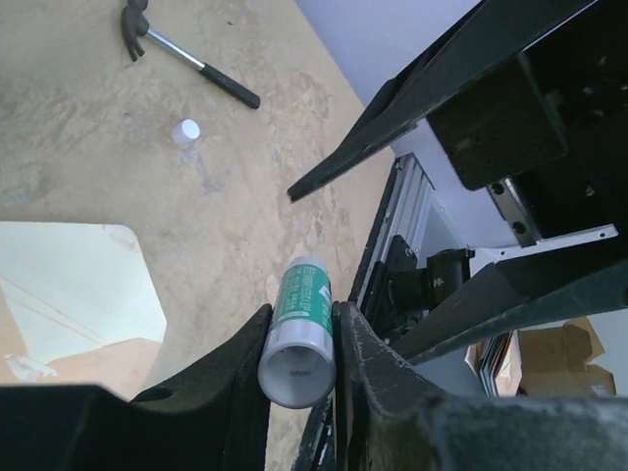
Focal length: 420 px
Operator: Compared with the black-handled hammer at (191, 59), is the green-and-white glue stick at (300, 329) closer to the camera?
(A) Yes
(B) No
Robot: (A)
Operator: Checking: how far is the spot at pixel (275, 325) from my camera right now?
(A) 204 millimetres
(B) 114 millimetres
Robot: (B)
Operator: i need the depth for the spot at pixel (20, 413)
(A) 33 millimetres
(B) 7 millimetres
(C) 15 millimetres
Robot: (A)
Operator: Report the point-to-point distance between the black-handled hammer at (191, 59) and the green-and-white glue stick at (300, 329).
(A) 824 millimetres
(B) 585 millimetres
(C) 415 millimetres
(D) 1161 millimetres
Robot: (C)
